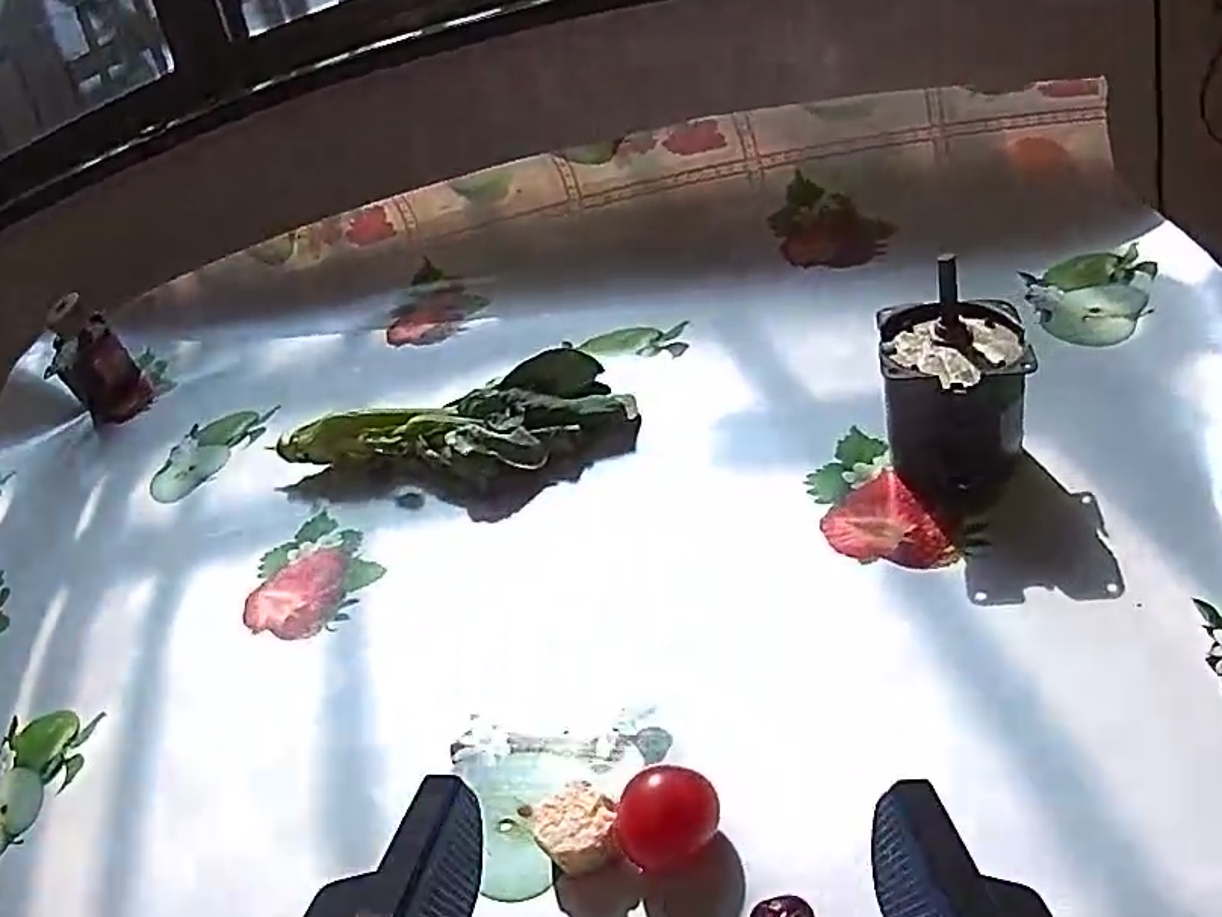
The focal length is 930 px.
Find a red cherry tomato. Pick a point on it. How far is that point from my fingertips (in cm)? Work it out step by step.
Where the fingertips would meet: at (678, 810), depth ≈ 12.9 cm
Red cherry tomato: at (664, 810), depth ≈ 25.3 cm
Ahead = object depth − fingertip depth = 25.3 − 12.9 = 12.4 cm
Right of the fingertips ≈ -0.3 cm
Down from the fingertips ≈ 3.5 cm
Straight-line distance = √(ahead² + right² + down²) = √(12.4² + (-0.3)² + 3.5²) = 12.9 cm
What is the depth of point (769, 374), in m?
0.452
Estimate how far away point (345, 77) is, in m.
1.083
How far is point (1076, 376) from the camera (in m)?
0.400
